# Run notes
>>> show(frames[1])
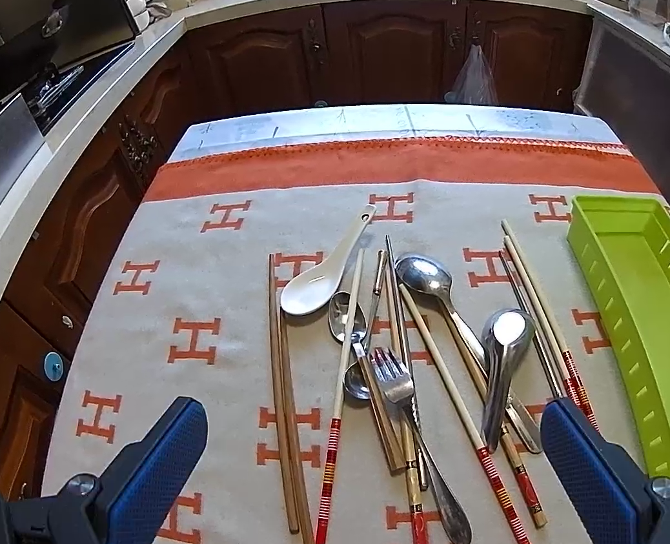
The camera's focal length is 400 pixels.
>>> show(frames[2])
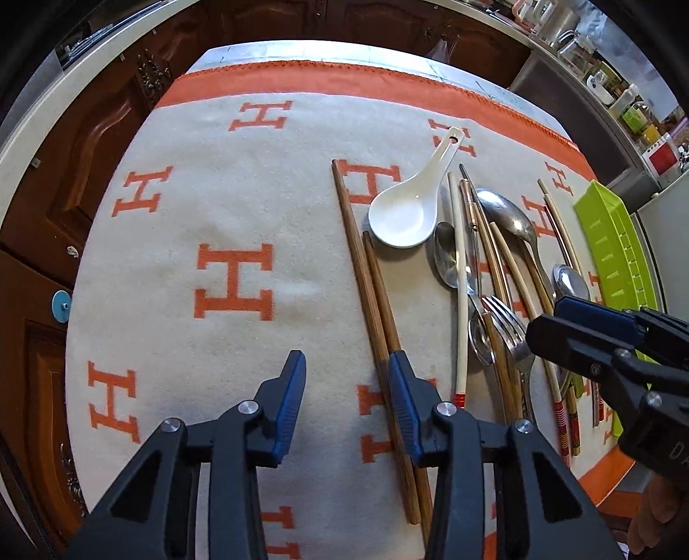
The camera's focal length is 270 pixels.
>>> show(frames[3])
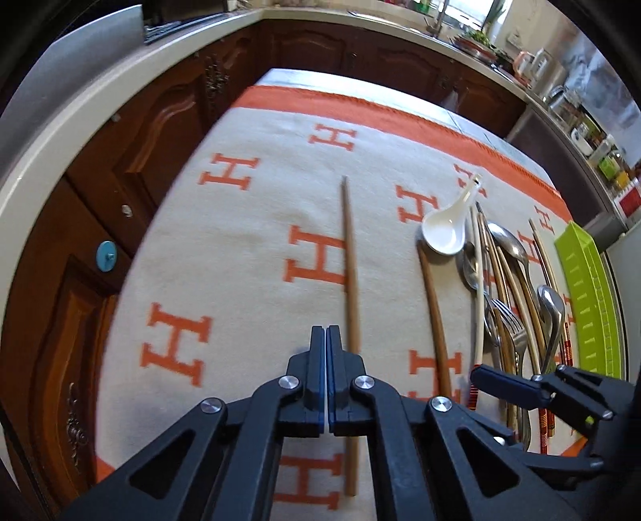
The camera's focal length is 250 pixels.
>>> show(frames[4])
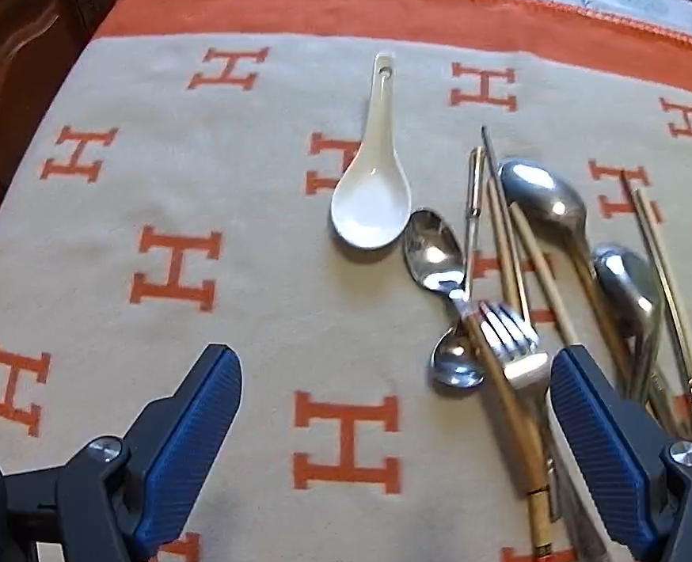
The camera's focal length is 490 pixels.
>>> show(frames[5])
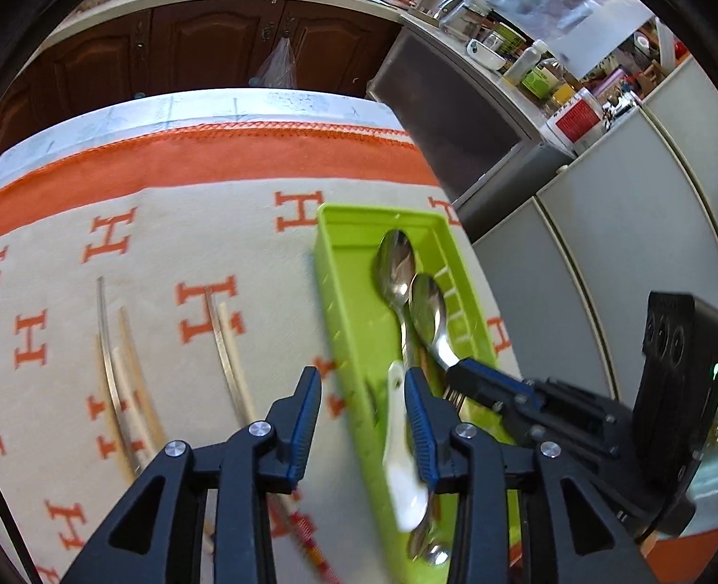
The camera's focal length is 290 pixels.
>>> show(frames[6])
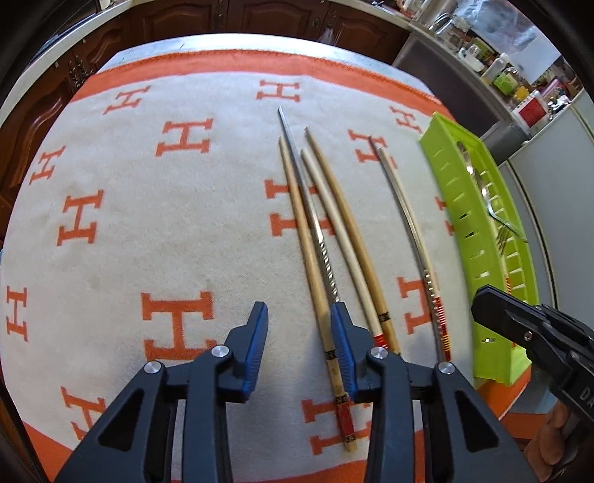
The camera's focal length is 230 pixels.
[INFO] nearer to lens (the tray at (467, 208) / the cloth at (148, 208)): cloth
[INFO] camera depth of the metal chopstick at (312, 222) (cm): 15.2
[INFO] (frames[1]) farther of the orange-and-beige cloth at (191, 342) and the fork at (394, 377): orange-and-beige cloth
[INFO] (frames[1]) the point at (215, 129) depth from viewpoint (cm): 55.1
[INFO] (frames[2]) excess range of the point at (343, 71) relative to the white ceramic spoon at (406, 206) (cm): 5.8
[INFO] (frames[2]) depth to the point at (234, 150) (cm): 16.3
